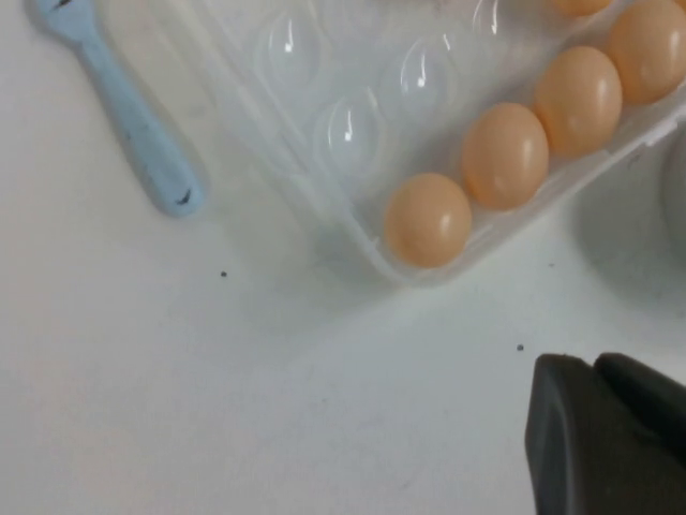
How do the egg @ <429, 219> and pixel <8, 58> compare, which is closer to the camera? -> the egg @ <429, 219>
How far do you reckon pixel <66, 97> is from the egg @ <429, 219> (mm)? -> ~223 mm
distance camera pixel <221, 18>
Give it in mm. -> ~380 mm
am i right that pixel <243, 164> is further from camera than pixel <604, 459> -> yes
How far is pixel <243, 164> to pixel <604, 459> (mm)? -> ~317 mm
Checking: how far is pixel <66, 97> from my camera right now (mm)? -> ~376 mm
